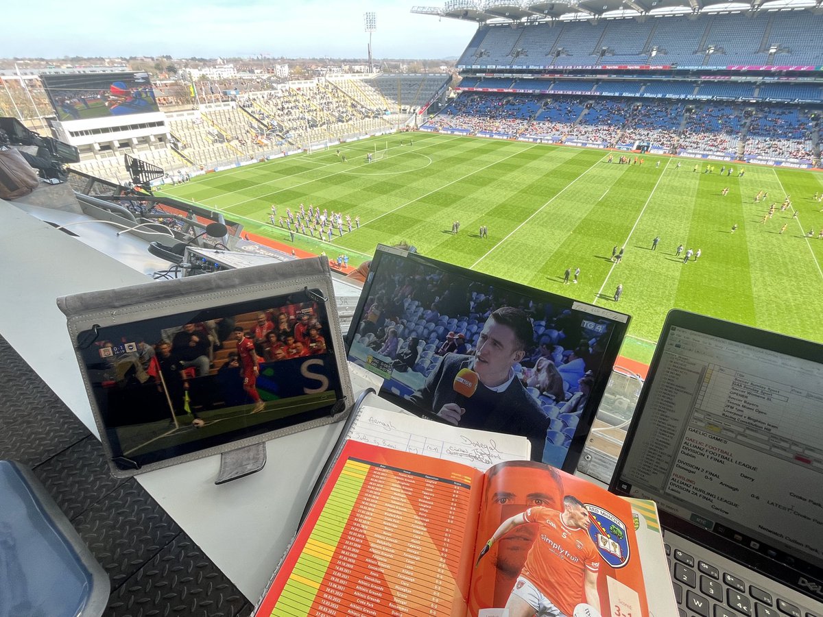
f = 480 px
If I'm looking through this camera, how far away is the tablet in grey case?
Answer:
Roughly 19.2 inches.
Estimate how far from the lens the handwritten note is.
Answer:
Estimated at 18.2 inches.
Estimate, in the real 3D scene, the distance from the point at column 59, row 377 to the tablet in grey case seen at column 210, row 361.
Answer:
~9.0 inches
Quick one: the point at column 122, row 404 nearer the lens than the point at column 457, row 350? Reply YES or NO.
Answer:
YES
